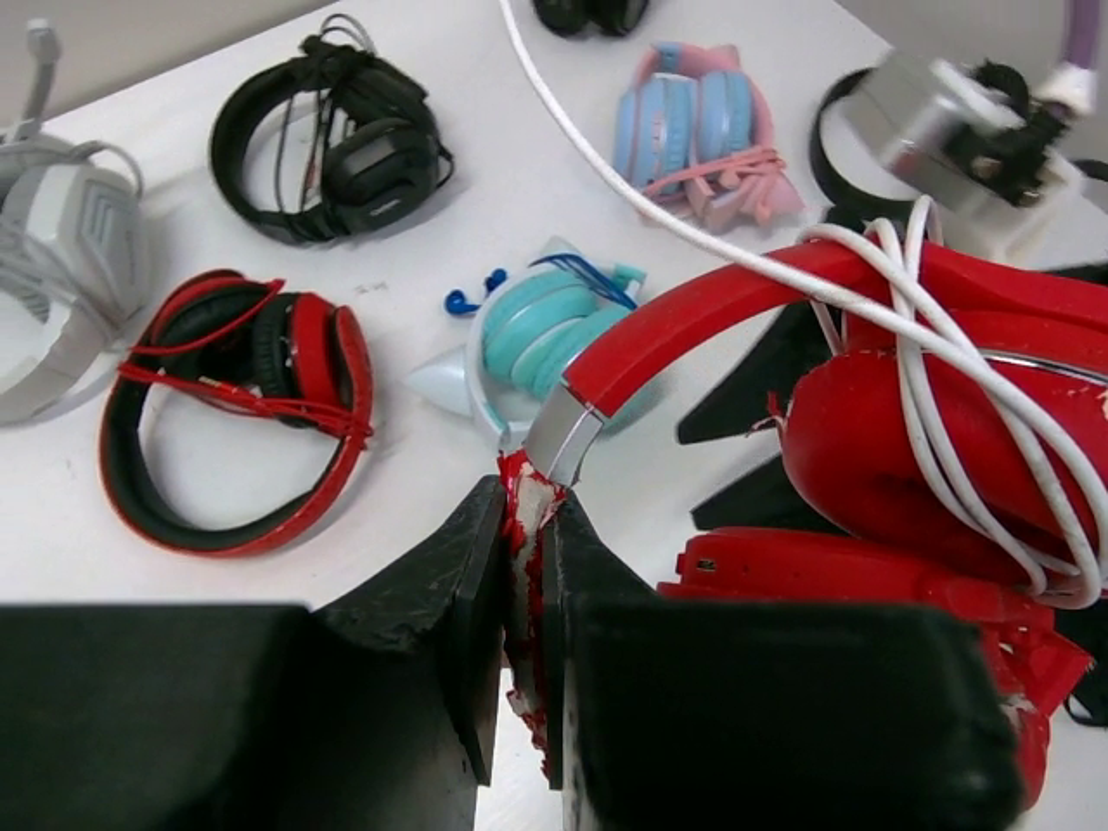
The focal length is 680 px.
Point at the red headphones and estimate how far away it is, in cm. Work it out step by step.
Position in the image: (225, 336)
Endpoints: (186, 551), (286, 293)
Apparent size = sqrt((286 - 186)**2 + (551 - 293)**2) = 277 px
Actual size ~ 16.6 cm
Distance from the camera = focal length * actual size / apparent size = 680 * 16.6 / 277 = 40.8 cm
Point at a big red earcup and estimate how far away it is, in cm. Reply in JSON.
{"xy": [852, 466], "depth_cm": 14.0}
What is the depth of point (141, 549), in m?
0.435
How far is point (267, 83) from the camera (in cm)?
54.3
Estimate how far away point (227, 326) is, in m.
0.414
